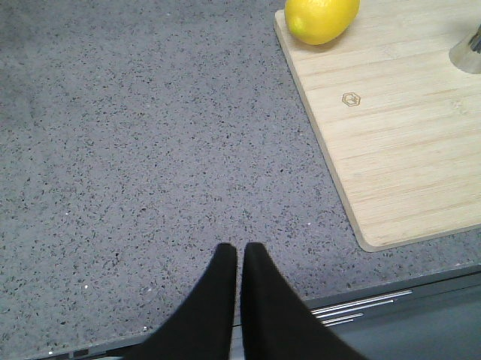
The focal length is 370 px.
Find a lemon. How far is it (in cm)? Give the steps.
Location: (316, 22)
Endpoints: (286, 22), (350, 22)
Size in pixels = 350 - 286 = 64 px
True size ~ 6.1 cm
Distance from the camera = focal length * true size / size in pixels = 370 * 6.1 / 64 = 35.3 cm
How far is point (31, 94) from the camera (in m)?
0.380
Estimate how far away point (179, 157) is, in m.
0.344
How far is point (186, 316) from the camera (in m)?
0.074
